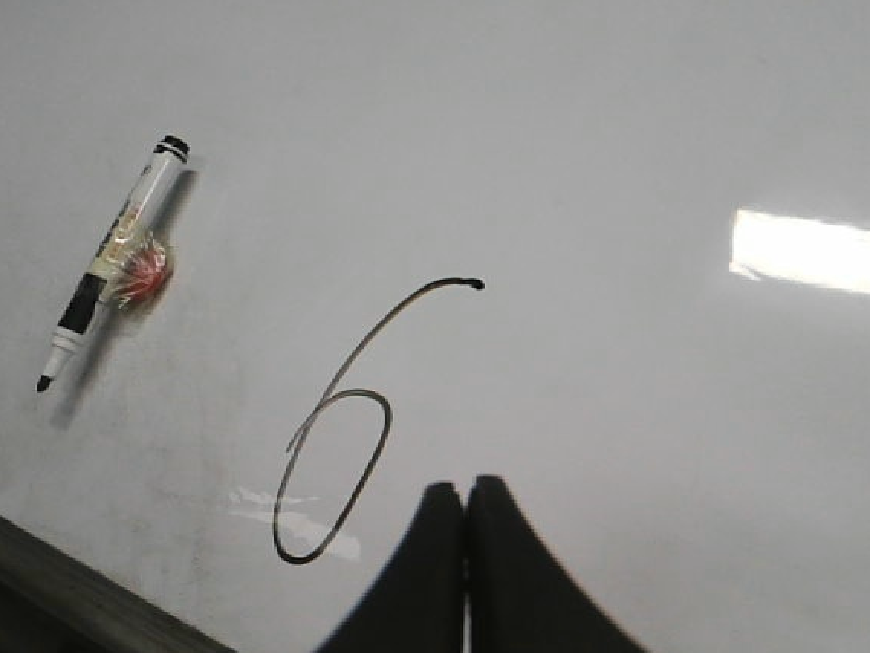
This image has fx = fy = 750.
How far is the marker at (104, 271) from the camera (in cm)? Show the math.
True size: about 14.2 cm
Edge pixels: (37, 390), (181, 139)
Apparent size = sqrt((181 - 37)^2 + (390 - 139)^2) = 289 px
Distance = focal length * true size / apparent size = 750 * 14.2 / 289 = 36.9 cm
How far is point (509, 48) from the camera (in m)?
0.350
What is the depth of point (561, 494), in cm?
26.2
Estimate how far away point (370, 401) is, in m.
0.307
